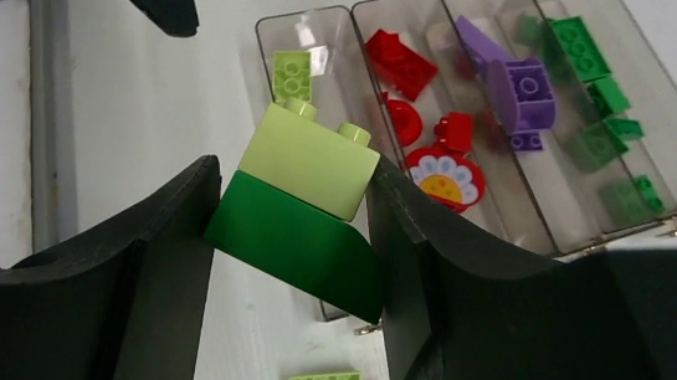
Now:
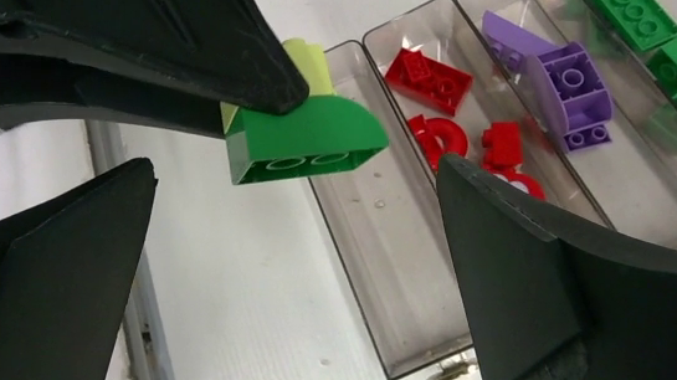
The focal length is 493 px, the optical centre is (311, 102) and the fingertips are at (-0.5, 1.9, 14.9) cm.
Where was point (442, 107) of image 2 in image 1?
[406, 90]
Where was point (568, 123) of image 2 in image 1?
[517, 123]
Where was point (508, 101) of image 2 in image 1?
[464, 98]
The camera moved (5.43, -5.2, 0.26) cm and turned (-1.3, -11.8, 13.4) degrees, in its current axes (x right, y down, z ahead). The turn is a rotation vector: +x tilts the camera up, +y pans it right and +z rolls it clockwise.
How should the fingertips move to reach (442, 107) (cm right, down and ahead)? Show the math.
Match in image 1: (406, 90)
Lens distortion: small
Corrected for the turn = (406, 90) rotated by (1.3, 11.8, -13.4) degrees = (509, 42)
Disparity in x = 509 - 442 = 67 px
Pixels from centre = 509 - 311 = 198 px
Depth = (focal length * move right - pixels from centre * move ahead) / disparity = (493 * 5.43 - 198 * 0.26) / 67 = (2676.99 - 51.48) / 67 = 2625.51 / 67 = 39.2 cm
Right of the camera = (x - centre x) * depth / focal length = (442 - 311) * 39.2 / 493 = 10.4 cm
Down from the camera = (y - centre y) * depth / focal length = (107 - 102) * 39.2 / 493 = 0.4 cm
Offset = (right, down, depth) - fingertips = (10.4, 0.4, 39.2) - (-0.5, 1.9, 14.9) = (10.9, -1.5, 24.3) cm
Between the fingers? no
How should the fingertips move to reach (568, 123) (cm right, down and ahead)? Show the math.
Match in image 1: (517, 123)
Lens distortion: small
Corrected for the turn = (517, 123) rotated by (1.3, 11.8, -13.4) degrees = (646, 47)
Disparity in x = 646 - 568 = 78 px
Pixels from centre = 646 - 311 = 335 px
Depth = (focal length * move right - pixels from centre * move ahead) / disparity = (493 * 5.43 - 335 * 0.26) / 78 = (2676.99 - 87.1) / 78 = 2589.89 / 78 = 33.2 cm
Right of the camera ≈ 17.5 cm
Down from the camera ≈ 1.4 cm
Offset = (right, down, depth) - fingertips = (17.5, 1.4, 33.2) - (-0.5, 1.9, 14.9) = (18.0, -0.5, 18.3) cm
Between the fingers? no
